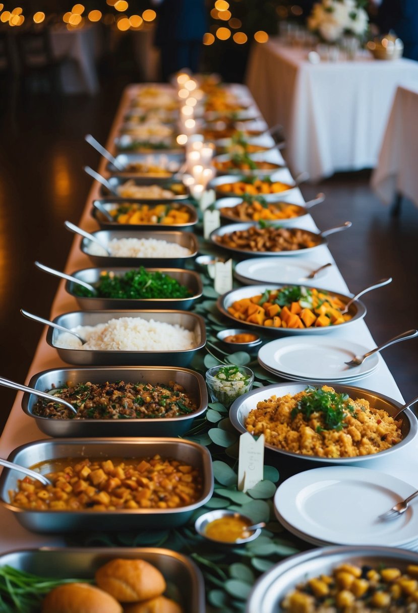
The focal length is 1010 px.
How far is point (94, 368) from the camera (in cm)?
191.4
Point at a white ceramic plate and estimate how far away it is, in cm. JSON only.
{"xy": [315, 357], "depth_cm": 208.8}
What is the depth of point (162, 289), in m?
2.305
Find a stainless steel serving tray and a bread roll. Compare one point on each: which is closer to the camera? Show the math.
Stainless steel serving tray: at (117, 425), depth ≈ 173.6 cm
Bread roll: at (130, 579), depth ≈ 142.9 cm
Comparison: 142.9 < 173.6
Answer: bread roll
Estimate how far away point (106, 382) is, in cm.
190.6
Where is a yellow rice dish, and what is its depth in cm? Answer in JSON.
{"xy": [323, 425], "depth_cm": 174.2}
